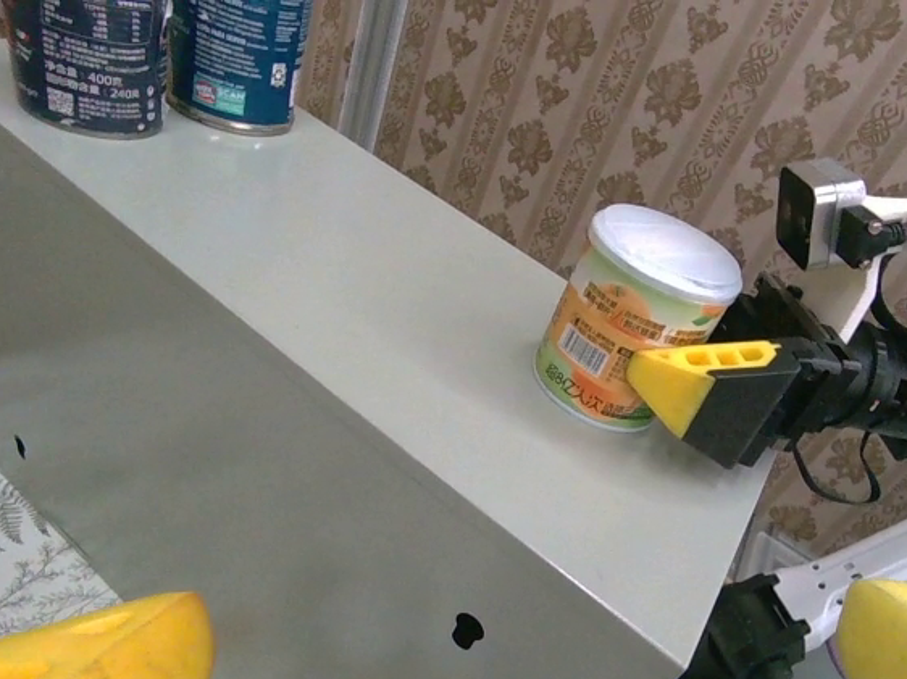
Q: Which sideways direction is toward the metal-topped can at <652, 283> for the gripper, left or right?
A: Right.
Q: Which way, left or right, should the blue can at <236, 49> be dragged across the image to reach the white pull-tab lid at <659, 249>?
A: Right.
Q: If you start at the metal-topped can at <652, 283> and move toward the blue can at <236, 49> in the picture, do you go down or up?
A: Up.
Q: Toward the white pull-tab lid, does the blue can at <236, 49> need to move up or down in the image?
A: Down.
